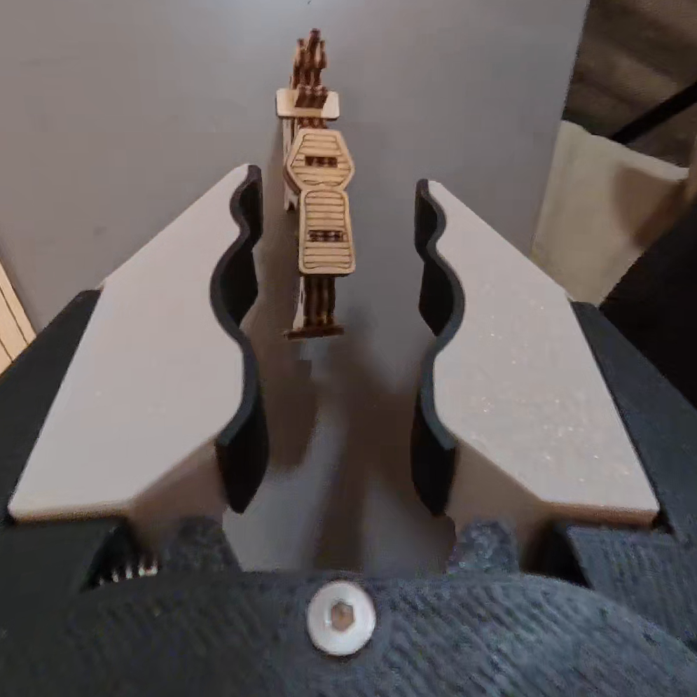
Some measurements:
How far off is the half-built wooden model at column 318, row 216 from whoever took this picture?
Along the camera's viewing axis, the half-built wooden model at column 318, row 216 is 14.4 centimeters out.

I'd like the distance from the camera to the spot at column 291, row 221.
The spot at column 291, row 221 has a depth from the camera of 18.6 centimeters.

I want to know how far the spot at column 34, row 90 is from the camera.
In this image, the depth of the spot at column 34, row 90 is roughly 16.6 centimeters.

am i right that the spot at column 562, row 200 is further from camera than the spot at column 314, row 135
Yes.

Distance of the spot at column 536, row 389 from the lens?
Measured from the camera, the spot at column 536, row 389 is 8.0 centimeters away.

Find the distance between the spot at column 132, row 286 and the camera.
Relative to the camera, the spot at column 132, row 286 sits at a depth of 9.4 centimeters.

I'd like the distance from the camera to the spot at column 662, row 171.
The spot at column 662, row 171 lies at roughly 33.9 centimeters from the camera.

